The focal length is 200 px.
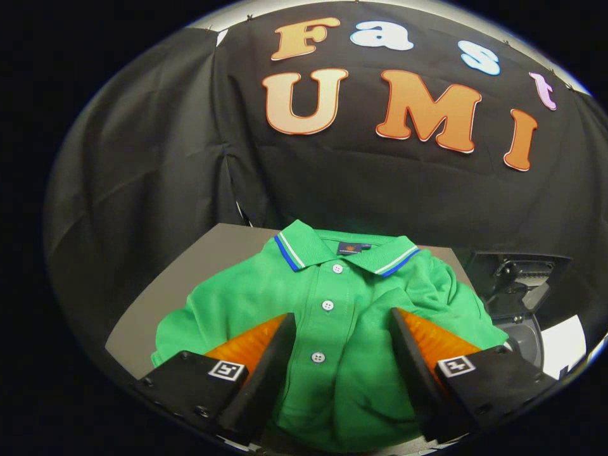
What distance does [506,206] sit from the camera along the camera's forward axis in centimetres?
53.4

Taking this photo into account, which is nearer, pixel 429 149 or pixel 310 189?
pixel 429 149

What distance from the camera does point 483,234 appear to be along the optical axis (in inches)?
24.97

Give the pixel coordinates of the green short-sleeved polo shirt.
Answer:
(343,354)

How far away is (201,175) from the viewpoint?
70.1 centimetres

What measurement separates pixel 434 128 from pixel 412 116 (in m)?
0.09

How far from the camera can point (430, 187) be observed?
63.2 cm

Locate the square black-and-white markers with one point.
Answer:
(228, 370)

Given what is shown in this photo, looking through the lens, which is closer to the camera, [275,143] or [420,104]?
[420,104]

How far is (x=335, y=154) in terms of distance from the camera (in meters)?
0.68

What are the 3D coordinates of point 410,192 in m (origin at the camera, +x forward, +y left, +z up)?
(0.668, -0.387, 0.156)

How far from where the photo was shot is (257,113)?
666mm

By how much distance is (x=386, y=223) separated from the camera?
30.07 inches

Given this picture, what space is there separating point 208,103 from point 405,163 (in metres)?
0.81

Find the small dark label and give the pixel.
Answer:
(349,248)

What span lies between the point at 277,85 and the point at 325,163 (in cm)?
41.7

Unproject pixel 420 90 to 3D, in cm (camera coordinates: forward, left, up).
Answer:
(44.4, -35.8, 55.1)

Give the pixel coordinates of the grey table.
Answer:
[210,259]

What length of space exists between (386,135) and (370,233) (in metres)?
0.45

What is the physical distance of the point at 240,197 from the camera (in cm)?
88.3
